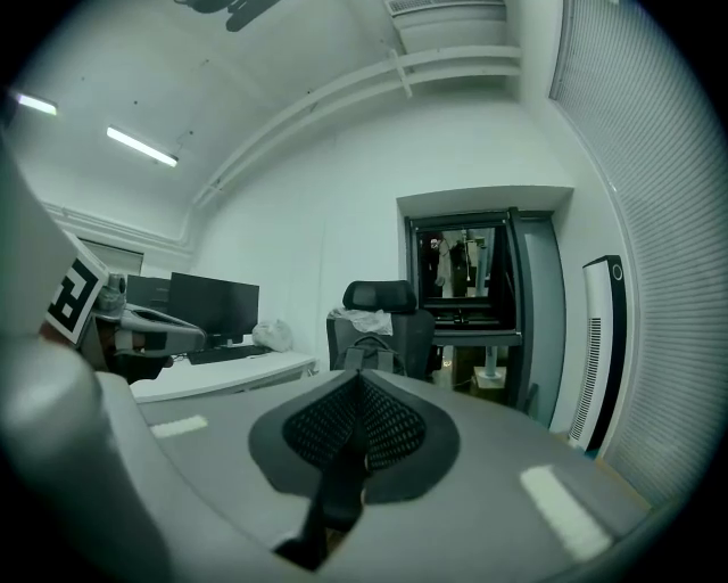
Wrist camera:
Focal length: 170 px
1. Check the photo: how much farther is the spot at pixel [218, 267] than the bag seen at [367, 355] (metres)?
1.371 m
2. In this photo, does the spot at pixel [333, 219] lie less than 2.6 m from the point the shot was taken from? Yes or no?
yes
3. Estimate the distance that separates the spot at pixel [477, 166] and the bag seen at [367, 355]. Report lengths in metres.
1.225 m
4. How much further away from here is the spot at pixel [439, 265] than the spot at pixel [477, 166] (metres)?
0.486 m
